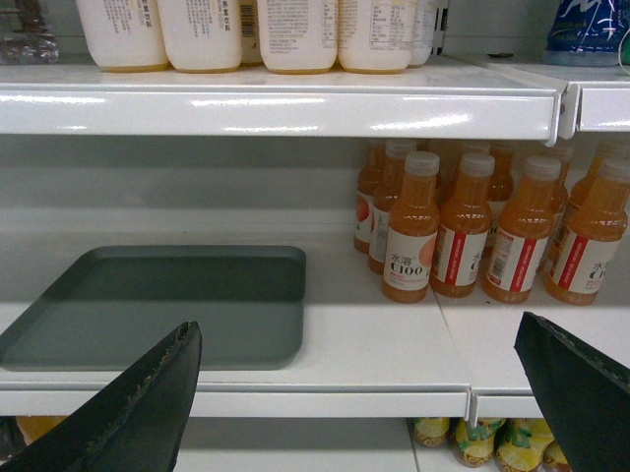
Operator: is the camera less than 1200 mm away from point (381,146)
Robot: Yes
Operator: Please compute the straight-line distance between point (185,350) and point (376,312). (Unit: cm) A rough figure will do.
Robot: 44 cm
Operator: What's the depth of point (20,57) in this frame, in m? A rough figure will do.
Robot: 0.38 m
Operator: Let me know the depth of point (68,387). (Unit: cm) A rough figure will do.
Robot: 41 cm
